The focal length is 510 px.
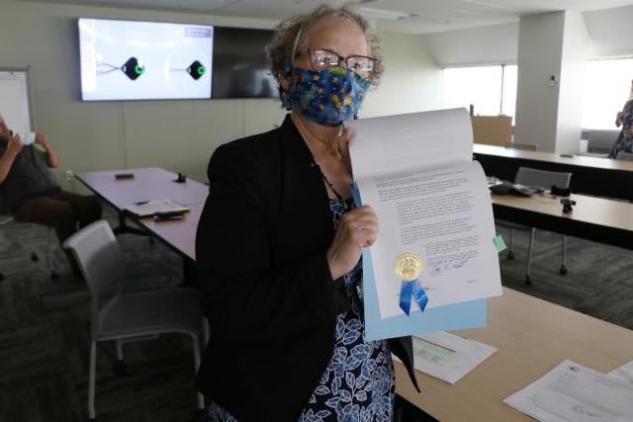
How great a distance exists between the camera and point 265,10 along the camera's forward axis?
24.4ft

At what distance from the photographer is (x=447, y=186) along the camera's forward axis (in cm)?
95

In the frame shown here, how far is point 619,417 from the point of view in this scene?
1095mm

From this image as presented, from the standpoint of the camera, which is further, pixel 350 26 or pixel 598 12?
pixel 598 12

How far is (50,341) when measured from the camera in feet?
10.4

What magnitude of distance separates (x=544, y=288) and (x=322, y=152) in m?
3.50

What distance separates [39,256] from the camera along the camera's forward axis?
4828mm

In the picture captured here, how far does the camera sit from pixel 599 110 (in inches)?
341

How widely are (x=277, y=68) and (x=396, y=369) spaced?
0.81 m

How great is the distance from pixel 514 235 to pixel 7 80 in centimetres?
626

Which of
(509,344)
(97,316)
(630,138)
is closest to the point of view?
(509,344)

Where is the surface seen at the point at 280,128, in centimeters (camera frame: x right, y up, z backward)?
(-7, 17, -104)

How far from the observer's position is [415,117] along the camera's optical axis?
38.1 inches

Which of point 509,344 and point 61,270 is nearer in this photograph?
point 509,344

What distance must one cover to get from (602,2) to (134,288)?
685 centimetres

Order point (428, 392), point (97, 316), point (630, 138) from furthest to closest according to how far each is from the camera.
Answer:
1. point (630, 138)
2. point (97, 316)
3. point (428, 392)

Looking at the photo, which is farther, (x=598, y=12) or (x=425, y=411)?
(x=598, y=12)

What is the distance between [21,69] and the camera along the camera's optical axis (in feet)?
21.0

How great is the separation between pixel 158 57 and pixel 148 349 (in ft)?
17.3

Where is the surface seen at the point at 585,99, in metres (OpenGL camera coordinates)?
(4.37, 1.82, -8.35)

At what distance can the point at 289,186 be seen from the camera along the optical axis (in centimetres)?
96

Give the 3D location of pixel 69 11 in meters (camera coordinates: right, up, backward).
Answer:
(-3.28, 2.66, -6.82)

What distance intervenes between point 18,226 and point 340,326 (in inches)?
239
